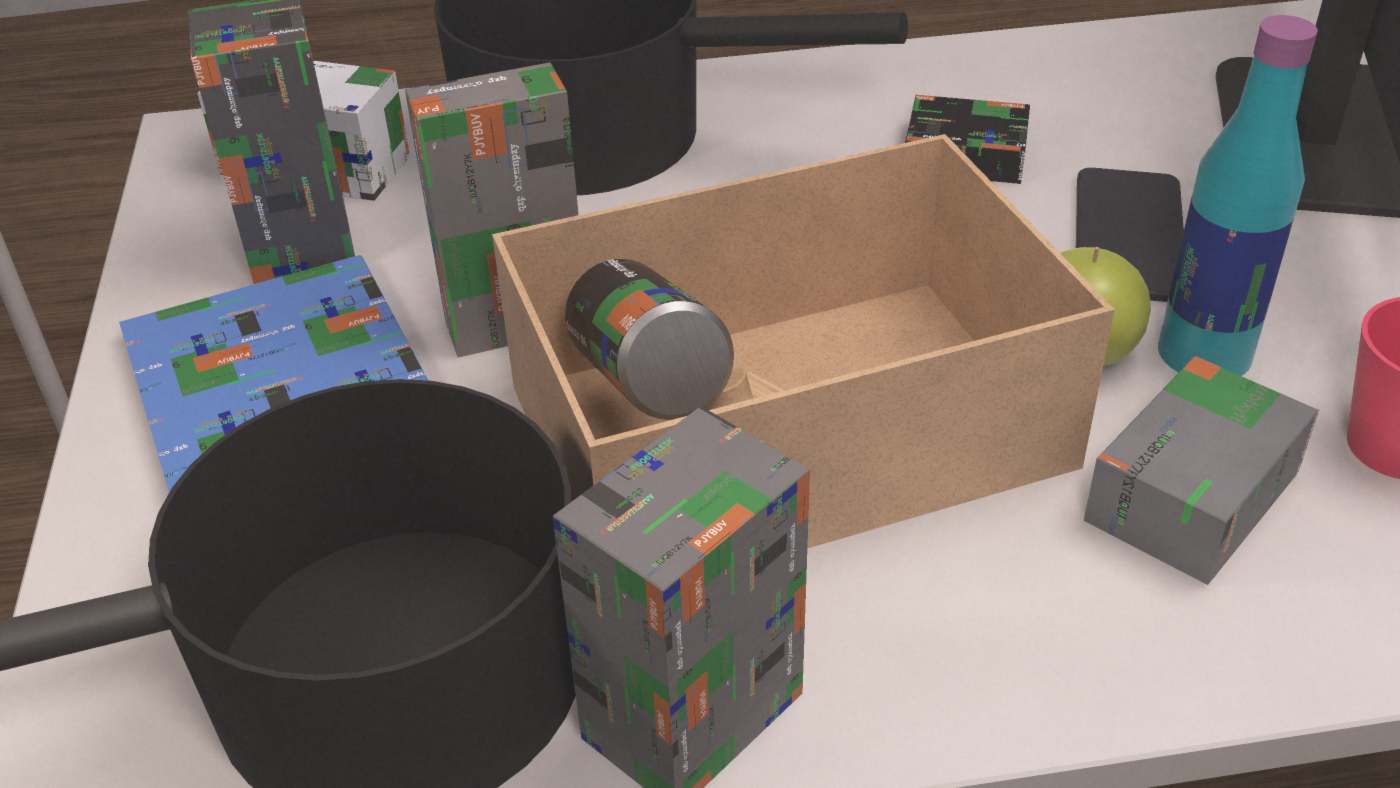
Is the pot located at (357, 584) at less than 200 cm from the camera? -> yes
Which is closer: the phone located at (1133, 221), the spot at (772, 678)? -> spot at (772, 678)
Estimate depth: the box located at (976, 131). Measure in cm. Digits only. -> 112.0
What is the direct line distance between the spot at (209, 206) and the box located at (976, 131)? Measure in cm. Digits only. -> 59.0
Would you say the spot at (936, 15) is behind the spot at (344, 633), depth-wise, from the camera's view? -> yes
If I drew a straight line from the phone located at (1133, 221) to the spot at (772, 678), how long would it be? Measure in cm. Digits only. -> 51.3
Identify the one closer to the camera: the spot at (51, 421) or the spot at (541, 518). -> spot at (541, 518)
